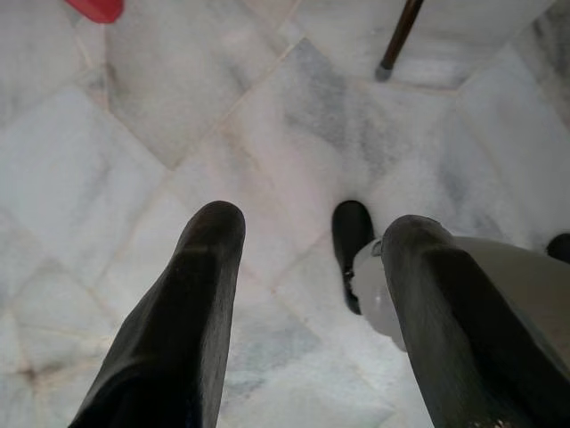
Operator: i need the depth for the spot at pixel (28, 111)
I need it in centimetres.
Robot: 69.4
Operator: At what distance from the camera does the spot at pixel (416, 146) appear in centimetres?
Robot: 61.7
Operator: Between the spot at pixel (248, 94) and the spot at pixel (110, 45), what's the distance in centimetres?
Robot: 27.5
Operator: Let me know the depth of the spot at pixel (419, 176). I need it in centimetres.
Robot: 62.0
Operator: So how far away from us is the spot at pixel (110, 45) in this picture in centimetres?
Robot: 66.3
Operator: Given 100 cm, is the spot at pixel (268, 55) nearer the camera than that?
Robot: Yes
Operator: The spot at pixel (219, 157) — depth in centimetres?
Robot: 65.5
